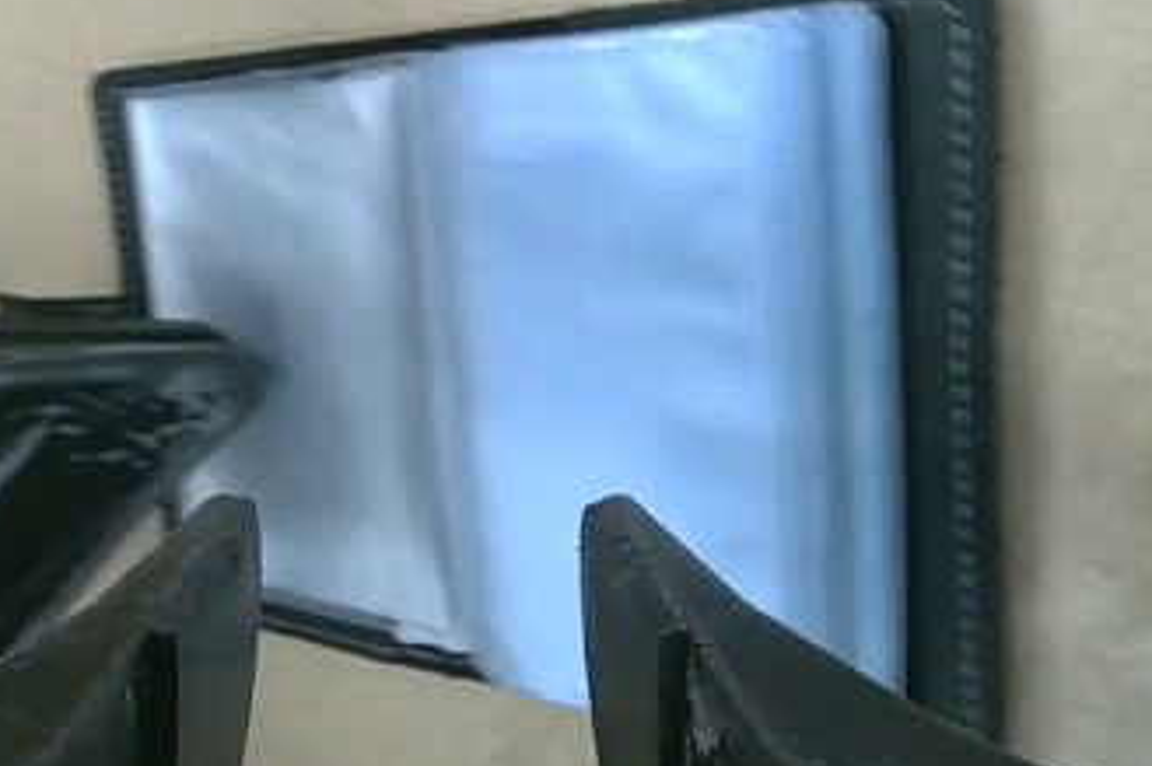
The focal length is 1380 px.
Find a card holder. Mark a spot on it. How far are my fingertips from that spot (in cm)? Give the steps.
Where the fingertips would meet: at (418, 528), depth ≈ 15.0 cm
Card holder: at (667, 250), depth ≈ 17.5 cm
Forward = object depth - fingertip depth = 17.5 - 15.0 = 2.5 cm
Right of the fingertips ≈ 3.1 cm
Down from the fingertips ≈ -3.3 cm
Total distance = sqrt(forward^2 + right^2 + down^2) = sqrt(2.5^2 + 3.1^2 + (-3.3)^2) = 5.2 cm
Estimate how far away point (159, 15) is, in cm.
24.2
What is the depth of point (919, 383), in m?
0.16
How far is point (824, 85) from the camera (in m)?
0.16
